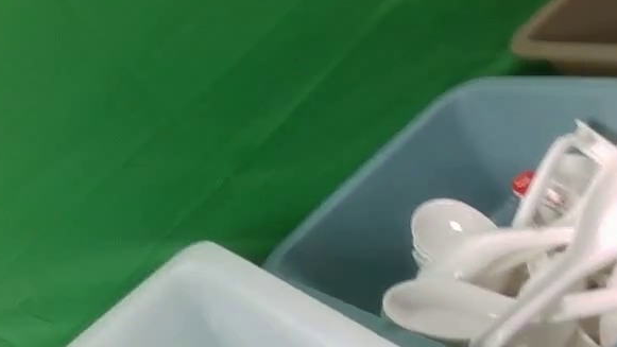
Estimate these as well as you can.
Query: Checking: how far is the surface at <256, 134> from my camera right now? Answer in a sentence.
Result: Along the camera's viewing axis, the surface at <256, 134> is 68.6 centimetres out.
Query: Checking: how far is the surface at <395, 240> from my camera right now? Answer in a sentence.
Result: Along the camera's viewing axis, the surface at <395, 240> is 72.1 centimetres out.
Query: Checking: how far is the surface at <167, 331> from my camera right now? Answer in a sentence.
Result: Along the camera's viewing axis, the surface at <167, 331> is 61.9 centimetres out.
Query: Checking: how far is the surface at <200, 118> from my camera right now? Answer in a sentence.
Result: Along the camera's viewing axis, the surface at <200, 118> is 66.2 centimetres out.
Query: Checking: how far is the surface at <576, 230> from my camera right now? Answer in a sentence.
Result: Along the camera's viewing axis, the surface at <576, 230> is 56.5 centimetres out.
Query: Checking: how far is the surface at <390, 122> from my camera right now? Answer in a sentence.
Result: Along the camera's viewing axis, the surface at <390, 122> is 74.0 centimetres out.
